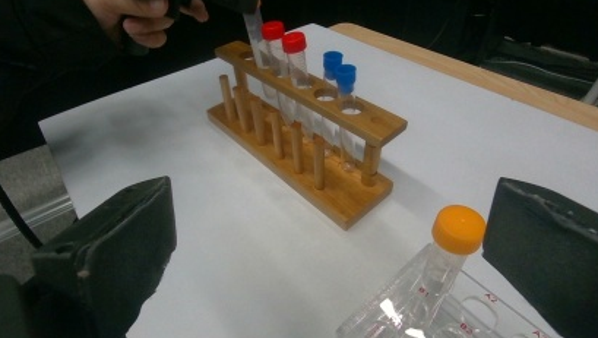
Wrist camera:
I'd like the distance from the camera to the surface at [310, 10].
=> 1335 mm
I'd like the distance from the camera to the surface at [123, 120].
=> 424 mm
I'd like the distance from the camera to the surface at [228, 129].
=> 378 mm
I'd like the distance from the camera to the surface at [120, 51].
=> 326 mm
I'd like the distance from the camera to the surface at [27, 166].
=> 1368 mm
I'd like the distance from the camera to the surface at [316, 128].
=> 345 mm
